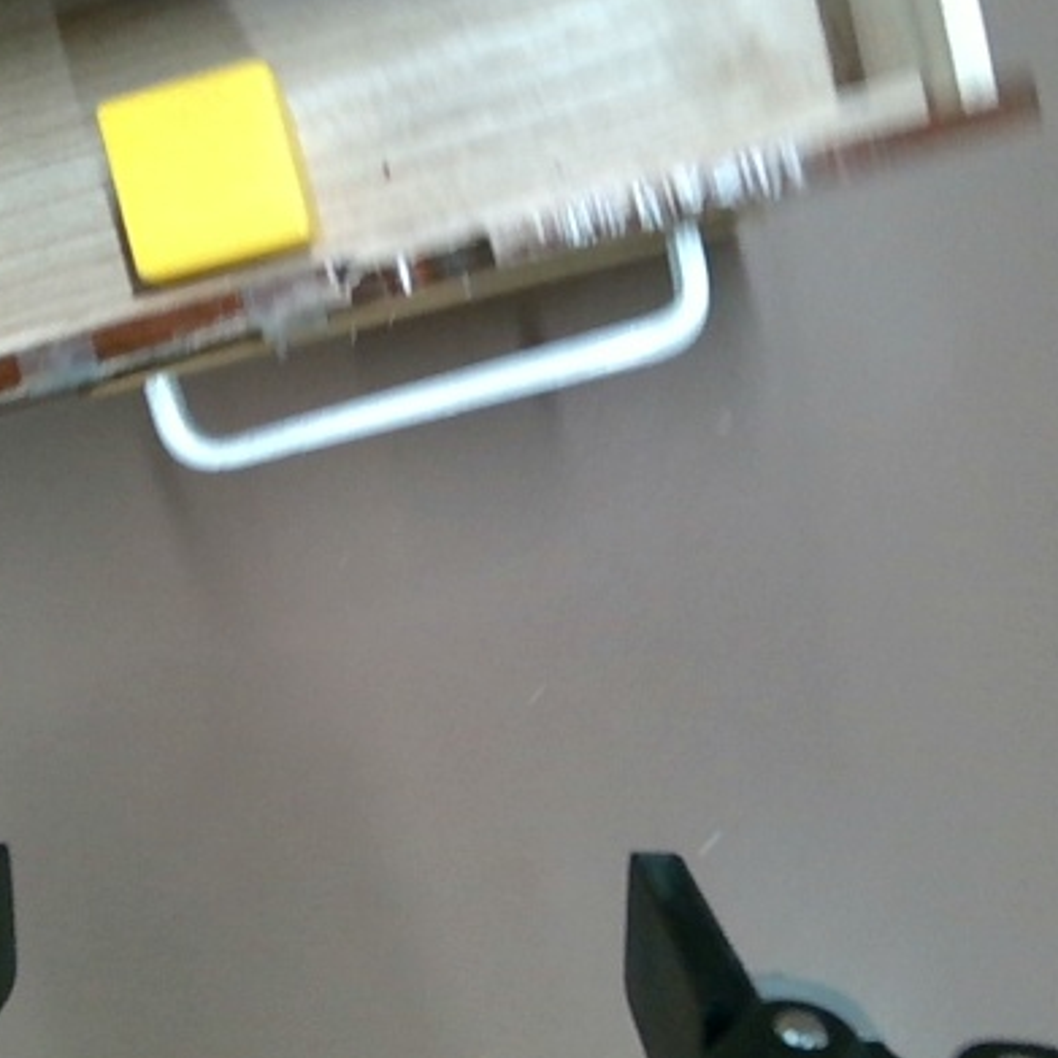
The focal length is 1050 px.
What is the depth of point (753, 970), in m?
0.47
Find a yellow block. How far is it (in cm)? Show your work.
Location: (204, 147)
Opposite edges: (183, 80), (231, 264)
Size in the image = sqrt((231 - 183)^2 + (264 - 80)^2) = 190 px
True size: about 5.0 cm
Distance = focal length * true size / size in the image = 1050 * 5.0 / 190 = 27.6 cm
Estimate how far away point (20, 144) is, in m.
0.33
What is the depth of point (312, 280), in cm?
26.9
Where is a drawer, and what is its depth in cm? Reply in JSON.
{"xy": [545, 52], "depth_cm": 32.1}
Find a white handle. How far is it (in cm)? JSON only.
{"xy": [629, 345], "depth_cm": 28.6}
